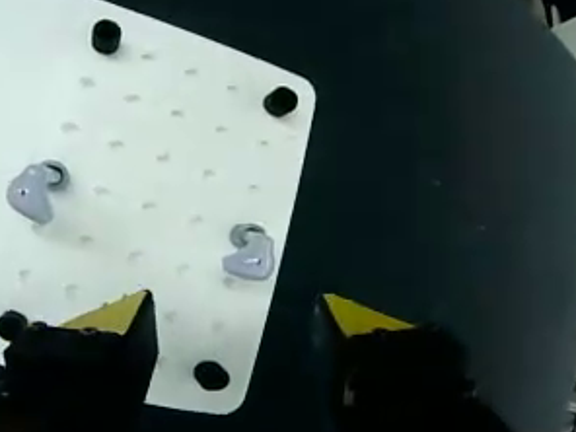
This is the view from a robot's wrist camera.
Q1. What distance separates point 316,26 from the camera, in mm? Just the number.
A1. 203

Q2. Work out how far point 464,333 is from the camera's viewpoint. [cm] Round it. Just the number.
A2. 24

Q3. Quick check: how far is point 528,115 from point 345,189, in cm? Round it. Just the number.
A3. 21

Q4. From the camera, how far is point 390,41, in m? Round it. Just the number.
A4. 0.23

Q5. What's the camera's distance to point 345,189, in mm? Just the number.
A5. 205

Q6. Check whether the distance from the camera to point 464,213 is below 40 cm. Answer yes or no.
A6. yes

